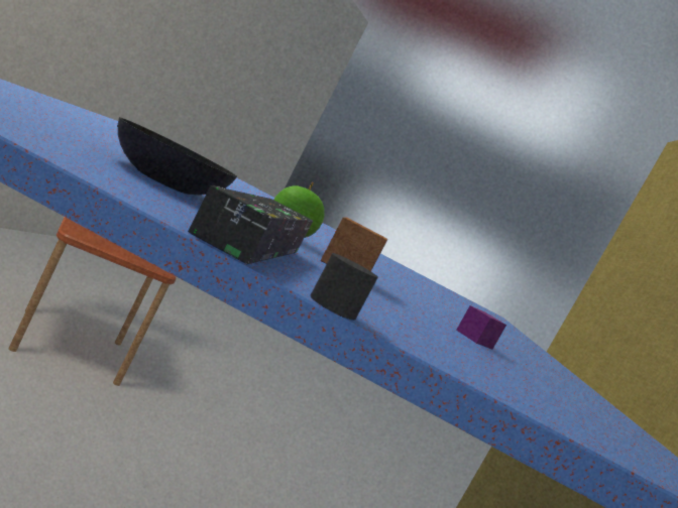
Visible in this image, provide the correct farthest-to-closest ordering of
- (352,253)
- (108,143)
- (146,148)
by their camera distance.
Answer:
(108,143) > (352,253) > (146,148)

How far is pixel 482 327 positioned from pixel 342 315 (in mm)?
288

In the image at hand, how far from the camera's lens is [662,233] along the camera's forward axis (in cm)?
115.5

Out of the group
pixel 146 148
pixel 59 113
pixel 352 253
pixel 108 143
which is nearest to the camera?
pixel 146 148

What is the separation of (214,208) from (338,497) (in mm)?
2097

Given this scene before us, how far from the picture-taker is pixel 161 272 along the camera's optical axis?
7.184ft

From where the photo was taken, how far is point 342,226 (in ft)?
2.171

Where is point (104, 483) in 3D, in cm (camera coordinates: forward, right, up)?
(166.4, -65.1, -63.6)

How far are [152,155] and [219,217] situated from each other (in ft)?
0.622

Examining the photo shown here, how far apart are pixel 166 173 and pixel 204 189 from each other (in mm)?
44

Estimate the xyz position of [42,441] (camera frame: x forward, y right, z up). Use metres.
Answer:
(1.694, -0.841, -0.534)

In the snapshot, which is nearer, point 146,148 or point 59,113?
point 146,148

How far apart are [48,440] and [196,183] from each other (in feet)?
4.728

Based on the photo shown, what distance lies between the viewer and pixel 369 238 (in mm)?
660

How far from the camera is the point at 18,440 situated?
1.643 meters

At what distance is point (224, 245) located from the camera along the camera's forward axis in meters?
0.428

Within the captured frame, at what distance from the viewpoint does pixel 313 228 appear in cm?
73.4

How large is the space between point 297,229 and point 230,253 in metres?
0.133

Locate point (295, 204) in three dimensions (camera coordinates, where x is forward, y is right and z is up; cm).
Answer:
(71.9, -5.2, 5.9)

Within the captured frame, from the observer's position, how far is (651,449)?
1.853 feet

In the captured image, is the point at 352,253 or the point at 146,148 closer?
the point at 146,148

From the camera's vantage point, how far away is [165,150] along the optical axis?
57.3 cm
